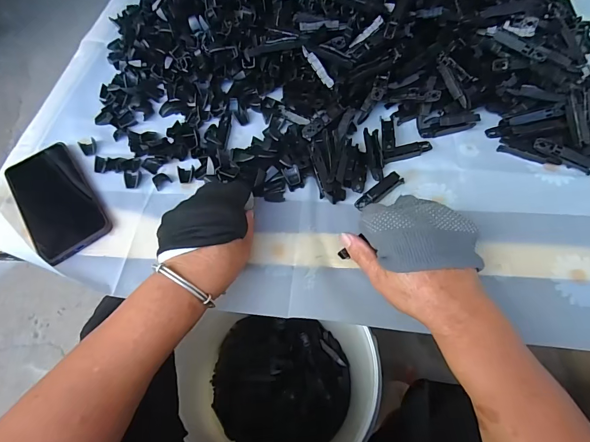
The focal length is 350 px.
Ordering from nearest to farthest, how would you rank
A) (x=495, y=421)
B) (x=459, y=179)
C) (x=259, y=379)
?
(x=495, y=421), (x=459, y=179), (x=259, y=379)

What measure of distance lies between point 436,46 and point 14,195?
1.816 ft

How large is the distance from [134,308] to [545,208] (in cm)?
42.3

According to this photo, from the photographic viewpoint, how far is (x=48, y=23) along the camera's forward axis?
1323mm

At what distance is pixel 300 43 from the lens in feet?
1.426

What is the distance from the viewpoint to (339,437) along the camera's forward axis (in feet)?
2.076

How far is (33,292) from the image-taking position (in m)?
0.842

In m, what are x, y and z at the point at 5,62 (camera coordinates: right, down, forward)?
(-1.063, -0.584, 1.252)

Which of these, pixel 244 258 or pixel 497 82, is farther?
pixel 497 82

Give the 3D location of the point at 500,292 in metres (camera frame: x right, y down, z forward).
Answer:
(0.192, 0.066, 0.338)

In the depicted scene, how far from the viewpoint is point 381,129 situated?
429 mm

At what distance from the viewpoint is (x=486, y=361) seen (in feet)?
0.890

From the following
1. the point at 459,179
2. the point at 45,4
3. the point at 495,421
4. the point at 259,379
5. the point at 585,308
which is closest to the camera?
the point at 495,421

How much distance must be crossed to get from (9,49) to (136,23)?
3.815 ft

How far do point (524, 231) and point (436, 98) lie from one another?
18.6 cm

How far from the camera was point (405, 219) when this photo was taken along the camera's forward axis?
0.308 m

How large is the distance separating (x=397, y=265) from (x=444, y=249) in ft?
0.144

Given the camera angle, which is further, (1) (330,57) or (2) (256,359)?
(2) (256,359)

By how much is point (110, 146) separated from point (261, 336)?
0.437 m

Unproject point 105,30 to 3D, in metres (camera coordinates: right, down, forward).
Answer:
(-0.323, -0.326, 0.579)

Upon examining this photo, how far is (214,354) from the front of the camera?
26.51 inches

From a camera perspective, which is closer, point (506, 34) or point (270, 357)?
point (506, 34)

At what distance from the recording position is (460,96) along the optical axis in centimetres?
41.7
